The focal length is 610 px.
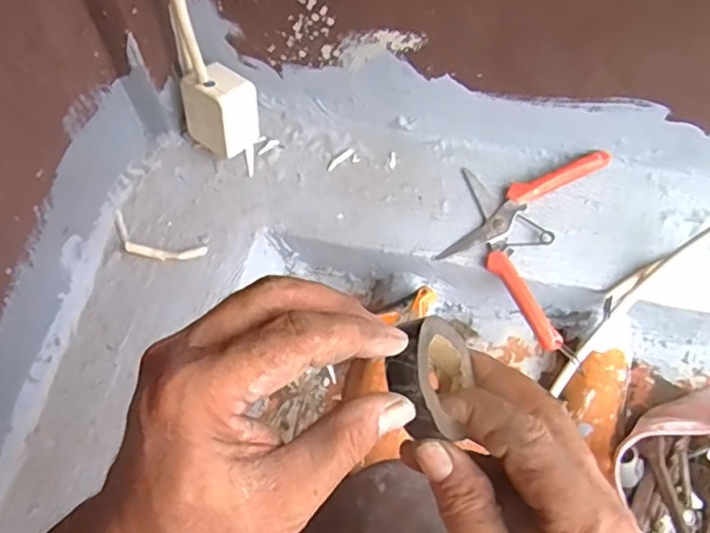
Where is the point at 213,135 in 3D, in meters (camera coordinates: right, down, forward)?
(-0.128, -0.118, 0.554)

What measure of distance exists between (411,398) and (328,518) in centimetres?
19.9

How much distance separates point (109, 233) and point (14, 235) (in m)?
0.109

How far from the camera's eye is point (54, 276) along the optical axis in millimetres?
505

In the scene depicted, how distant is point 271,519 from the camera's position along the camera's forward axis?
231 millimetres

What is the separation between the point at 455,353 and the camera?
301 millimetres

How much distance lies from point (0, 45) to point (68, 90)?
0.074 meters

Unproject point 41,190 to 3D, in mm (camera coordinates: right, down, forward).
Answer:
(-242, -59, 473)

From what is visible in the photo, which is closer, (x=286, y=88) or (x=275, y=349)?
(x=275, y=349)

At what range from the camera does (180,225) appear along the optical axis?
0.571m

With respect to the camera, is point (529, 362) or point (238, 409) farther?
point (529, 362)

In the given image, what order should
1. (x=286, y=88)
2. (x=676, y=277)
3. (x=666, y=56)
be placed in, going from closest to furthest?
(x=666, y=56) < (x=676, y=277) < (x=286, y=88)

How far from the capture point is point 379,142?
59.5 cm

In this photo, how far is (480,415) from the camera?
0.269 meters

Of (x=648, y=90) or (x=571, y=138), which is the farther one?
(x=571, y=138)

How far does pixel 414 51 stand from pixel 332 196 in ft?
0.493

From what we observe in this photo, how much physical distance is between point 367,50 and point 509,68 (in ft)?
0.397

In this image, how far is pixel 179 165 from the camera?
0.594 metres

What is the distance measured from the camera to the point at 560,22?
0.456 metres

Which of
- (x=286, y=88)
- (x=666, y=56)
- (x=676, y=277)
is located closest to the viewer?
(x=666, y=56)

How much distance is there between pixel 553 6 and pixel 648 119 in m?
0.141

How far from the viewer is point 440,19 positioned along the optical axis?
1.589ft

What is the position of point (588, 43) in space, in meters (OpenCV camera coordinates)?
(0.178, -0.170, 0.468)
